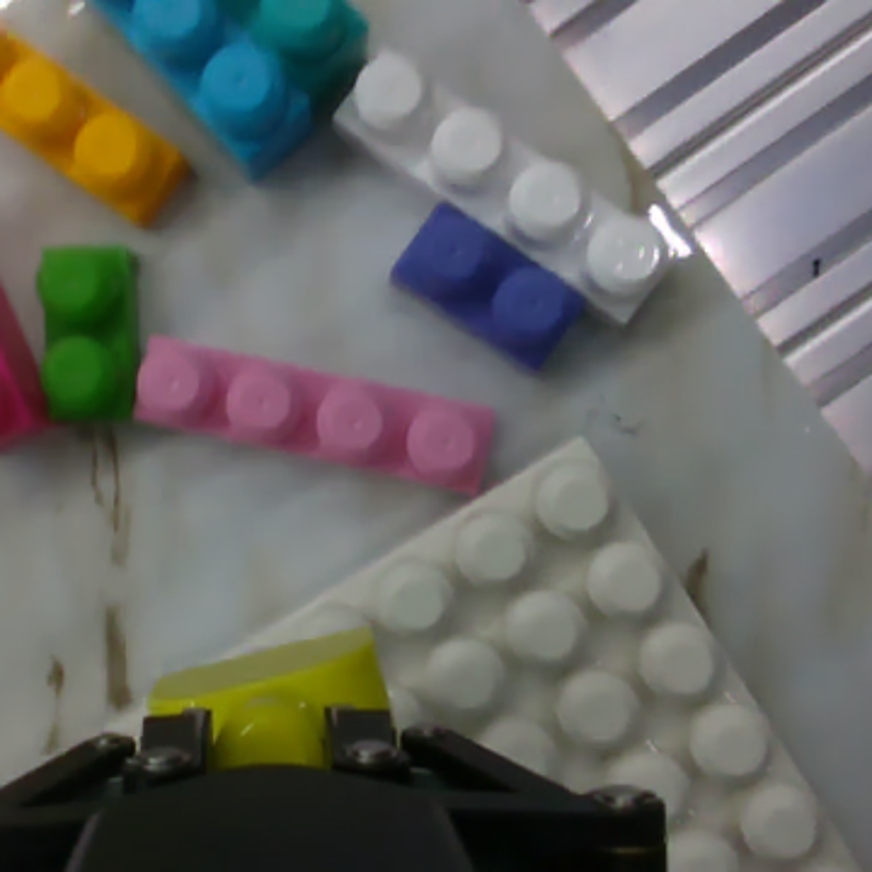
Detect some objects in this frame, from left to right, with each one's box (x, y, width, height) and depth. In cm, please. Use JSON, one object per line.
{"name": "green toy brick", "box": [36, 247, 104, 174], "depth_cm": 37.1}
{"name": "blue toy brick", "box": [92, 0, 220, 179], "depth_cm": 34.9}
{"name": "light pink toy brick", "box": [136, 337, 358, 157], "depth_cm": 36.9}
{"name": "white studded baseplate", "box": [242, 441, 615, 431], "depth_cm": 36.2}
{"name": "white studded baseplate", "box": [334, 51, 335, 274], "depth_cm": 36.5}
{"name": "blue toy brick", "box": [392, 203, 192, 168], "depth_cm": 36.2}

